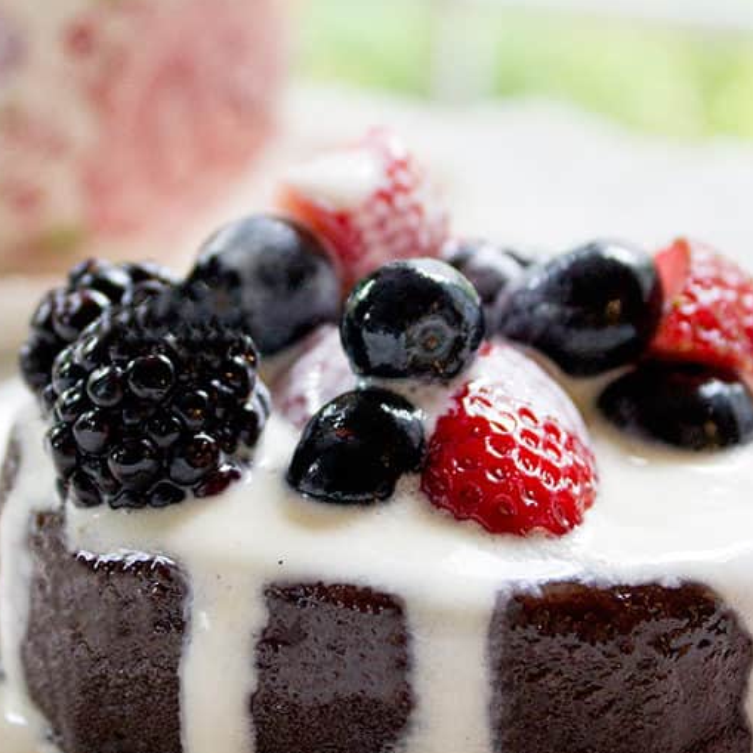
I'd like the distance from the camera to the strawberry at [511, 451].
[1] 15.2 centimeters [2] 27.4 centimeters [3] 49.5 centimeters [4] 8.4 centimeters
2
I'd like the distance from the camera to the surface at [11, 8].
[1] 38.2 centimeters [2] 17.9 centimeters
1
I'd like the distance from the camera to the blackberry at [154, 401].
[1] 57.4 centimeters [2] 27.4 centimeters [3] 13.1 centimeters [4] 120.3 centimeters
2
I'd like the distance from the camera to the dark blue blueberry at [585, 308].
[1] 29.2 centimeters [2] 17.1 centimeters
1
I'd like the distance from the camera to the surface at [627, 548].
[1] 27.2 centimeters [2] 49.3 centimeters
1
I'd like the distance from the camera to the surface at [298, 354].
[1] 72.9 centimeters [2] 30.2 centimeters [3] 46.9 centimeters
2
